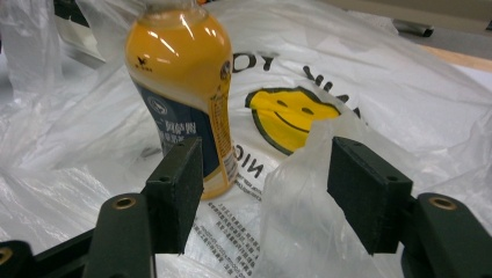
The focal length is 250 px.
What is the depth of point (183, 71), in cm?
12.3
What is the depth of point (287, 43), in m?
0.205
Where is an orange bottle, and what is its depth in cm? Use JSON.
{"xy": [178, 43], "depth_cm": 11.7}
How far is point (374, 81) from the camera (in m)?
0.185
